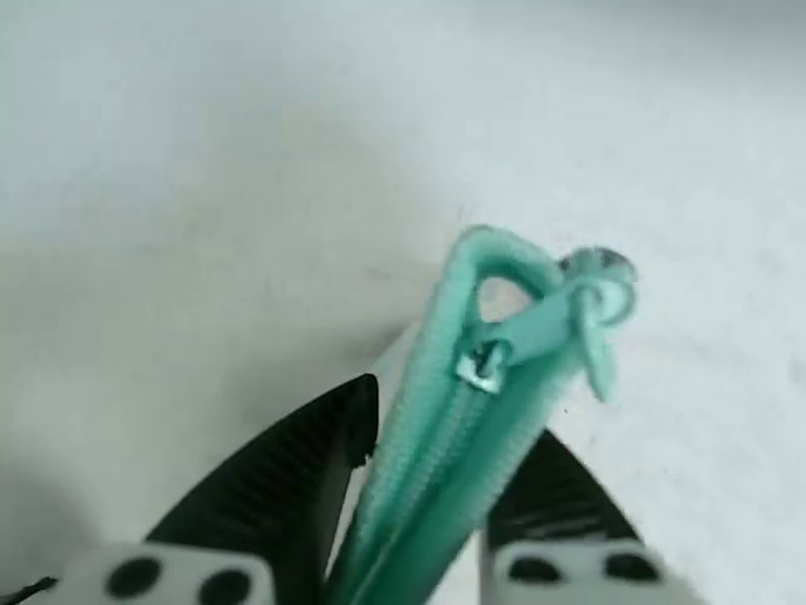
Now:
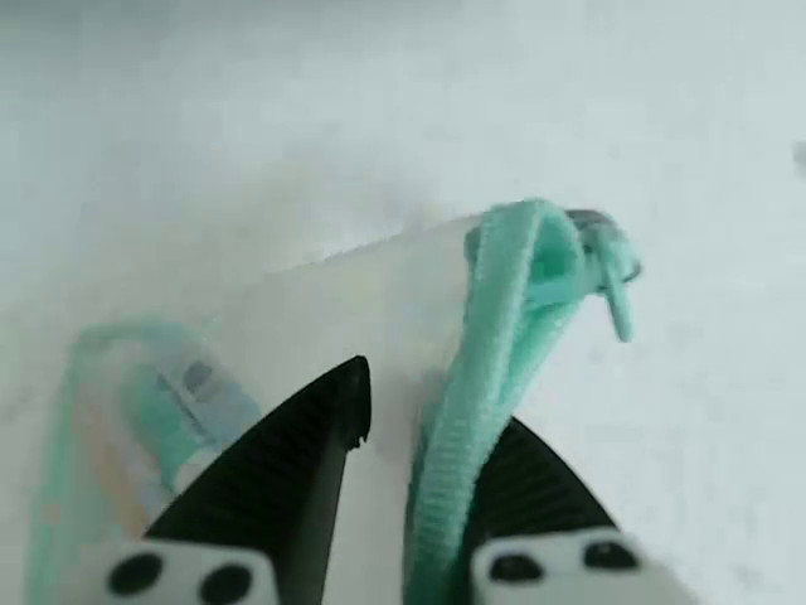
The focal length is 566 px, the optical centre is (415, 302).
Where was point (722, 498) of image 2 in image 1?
out of view
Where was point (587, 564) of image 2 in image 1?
on the gripper
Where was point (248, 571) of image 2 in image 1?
on the gripper
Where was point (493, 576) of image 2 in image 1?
on the gripper
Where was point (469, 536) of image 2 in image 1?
on the gripper
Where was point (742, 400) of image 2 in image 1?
out of view
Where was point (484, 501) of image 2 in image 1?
on the gripper
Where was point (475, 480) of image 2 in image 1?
on the gripper
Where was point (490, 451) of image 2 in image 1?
on the gripper
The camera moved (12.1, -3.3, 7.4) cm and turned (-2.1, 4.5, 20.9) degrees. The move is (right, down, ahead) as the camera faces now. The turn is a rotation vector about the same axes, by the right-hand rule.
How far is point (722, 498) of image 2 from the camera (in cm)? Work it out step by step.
Match in image 1: out of view, so can't triangulate
Depth by eye ~ 21.1 cm
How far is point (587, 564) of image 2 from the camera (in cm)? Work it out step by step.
Match in image 1: it moves with the camera, so can't triangulate
Depth by eye ~ 7.7 cm
